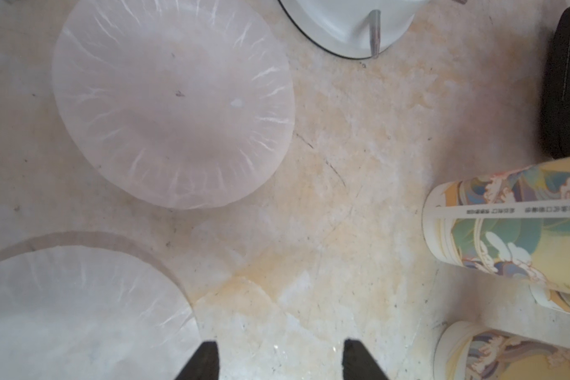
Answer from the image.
In the approach direction, what's the distance between the fingertips and the flat leak-proof paper @ <174, 89>? Round it.
=> 10 cm.
Quick one: lateral offset from the jaws to the flat leak-proof paper @ <174, 89>? Round it.
=> Left 6 cm.
up/down in my cam frame to face the flat leak-proof paper @ <174, 89>
=> Up.
